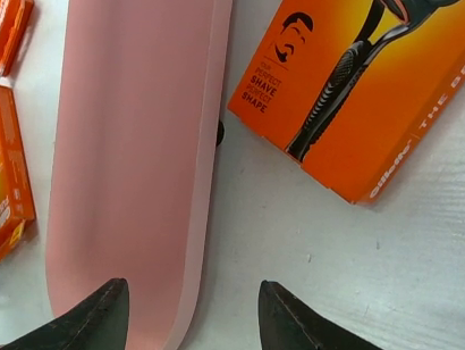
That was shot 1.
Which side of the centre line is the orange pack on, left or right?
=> Right
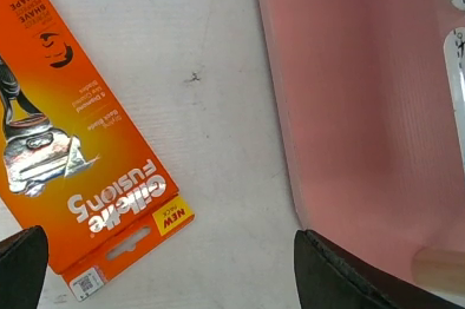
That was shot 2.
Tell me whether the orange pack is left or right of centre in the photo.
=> Left
